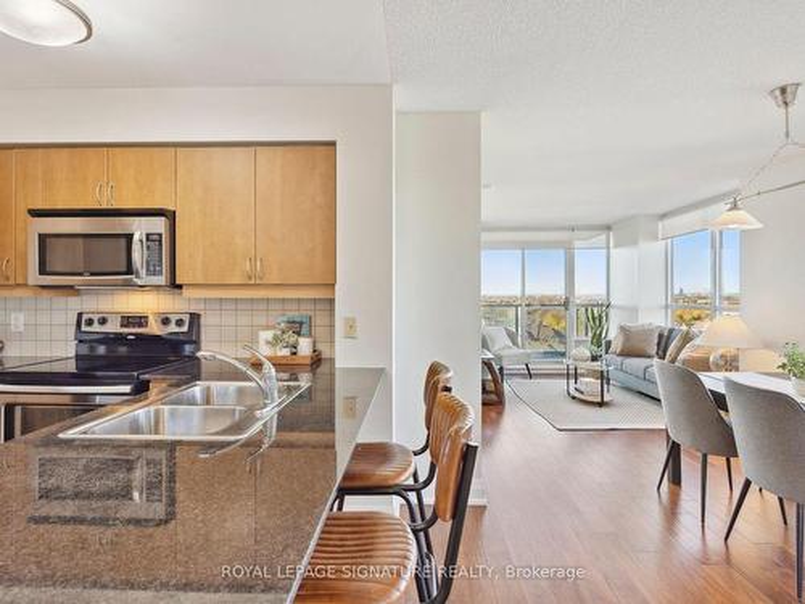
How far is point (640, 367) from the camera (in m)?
5.891
